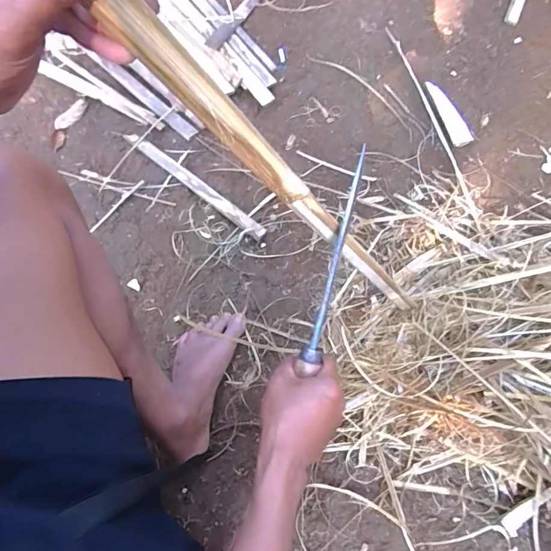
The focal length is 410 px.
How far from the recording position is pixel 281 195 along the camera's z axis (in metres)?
0.38

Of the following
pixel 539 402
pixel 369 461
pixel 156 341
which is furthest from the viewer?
pixel 156 341

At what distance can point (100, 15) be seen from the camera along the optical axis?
227mm

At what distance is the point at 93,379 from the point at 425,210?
61.5 cm

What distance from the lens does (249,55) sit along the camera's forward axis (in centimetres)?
91.9

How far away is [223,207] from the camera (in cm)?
76.5

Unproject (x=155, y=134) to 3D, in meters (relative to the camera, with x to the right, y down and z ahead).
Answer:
(-0.249, -0.293, 0.859)

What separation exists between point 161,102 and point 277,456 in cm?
78.4

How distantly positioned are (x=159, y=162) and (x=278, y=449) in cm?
63.3

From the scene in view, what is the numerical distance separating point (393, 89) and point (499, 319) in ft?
1.72

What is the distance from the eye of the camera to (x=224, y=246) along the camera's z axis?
28.63 inches

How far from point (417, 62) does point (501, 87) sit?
0.18 m

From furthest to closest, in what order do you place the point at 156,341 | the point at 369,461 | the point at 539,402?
the point at 156,341
the point at 369,461
the point at 539,402

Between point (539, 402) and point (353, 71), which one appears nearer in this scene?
point (539, 402)

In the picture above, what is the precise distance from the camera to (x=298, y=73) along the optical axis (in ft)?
2.95

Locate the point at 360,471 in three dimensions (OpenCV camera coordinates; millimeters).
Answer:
(124, 285, 601)

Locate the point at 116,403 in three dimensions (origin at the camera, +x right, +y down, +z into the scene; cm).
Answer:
(-15.4, 12.5, 40.3)

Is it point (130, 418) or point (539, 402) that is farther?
point (539, 402)

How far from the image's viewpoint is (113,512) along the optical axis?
0.36 meters

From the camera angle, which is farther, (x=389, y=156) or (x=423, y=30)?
(x=423, y=30)

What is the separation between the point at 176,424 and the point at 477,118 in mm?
789

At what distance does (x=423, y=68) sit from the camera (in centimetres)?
87.7

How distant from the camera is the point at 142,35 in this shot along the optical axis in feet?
0.78
